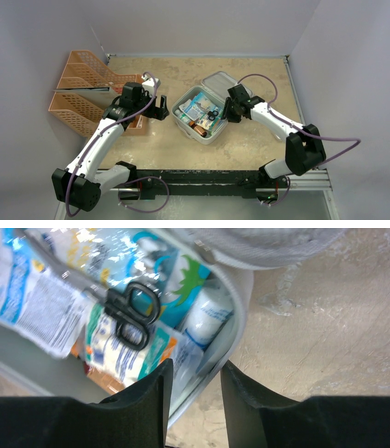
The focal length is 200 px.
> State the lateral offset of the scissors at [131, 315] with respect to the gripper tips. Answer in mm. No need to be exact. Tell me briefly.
That's 54 millimetres left.
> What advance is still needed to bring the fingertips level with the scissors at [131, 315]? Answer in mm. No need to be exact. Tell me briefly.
Roughly 38 millimetres.
